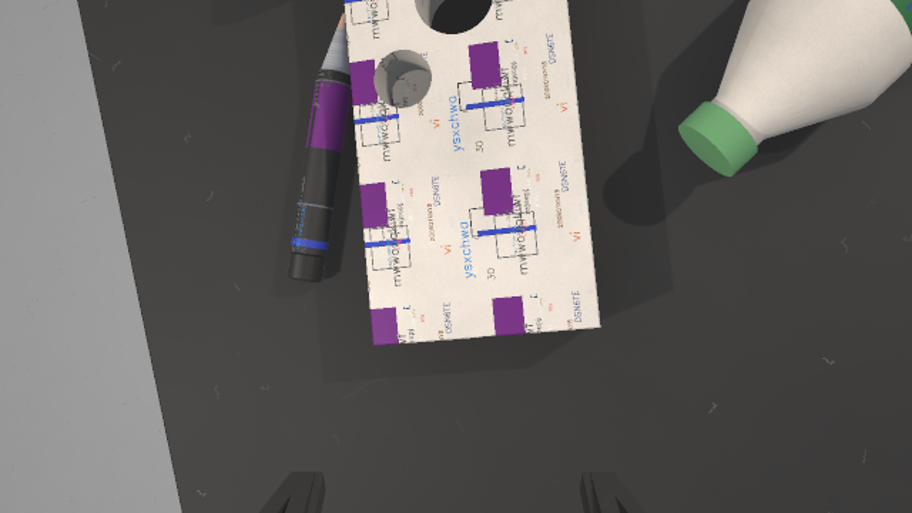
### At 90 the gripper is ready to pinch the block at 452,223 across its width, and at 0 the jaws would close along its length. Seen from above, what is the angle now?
~85 degrees

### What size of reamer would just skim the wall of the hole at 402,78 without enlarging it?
~0.026 m

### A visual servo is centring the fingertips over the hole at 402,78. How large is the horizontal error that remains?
~0.132 m

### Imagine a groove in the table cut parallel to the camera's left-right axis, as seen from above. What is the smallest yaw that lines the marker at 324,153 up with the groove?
~81 degrees

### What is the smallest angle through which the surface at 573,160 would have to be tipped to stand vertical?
~90 degrees

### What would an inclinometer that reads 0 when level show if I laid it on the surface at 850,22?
~4 degrees

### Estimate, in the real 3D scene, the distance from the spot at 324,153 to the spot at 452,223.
~0.077 m

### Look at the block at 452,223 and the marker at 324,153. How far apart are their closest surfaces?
~0.007 m

